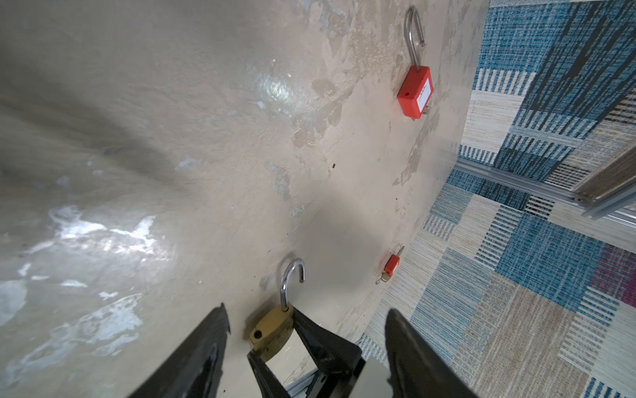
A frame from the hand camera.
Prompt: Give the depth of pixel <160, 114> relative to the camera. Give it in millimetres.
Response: around 96 millimetres

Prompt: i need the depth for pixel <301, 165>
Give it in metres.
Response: around 0.183 metres

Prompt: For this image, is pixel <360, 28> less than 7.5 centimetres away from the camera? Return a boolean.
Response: false

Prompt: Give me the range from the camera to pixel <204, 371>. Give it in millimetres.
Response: around 76 millimetres

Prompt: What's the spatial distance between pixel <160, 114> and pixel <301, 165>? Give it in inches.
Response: around 4.1 inches

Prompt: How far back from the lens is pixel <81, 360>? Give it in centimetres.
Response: around 11.2 centimetres

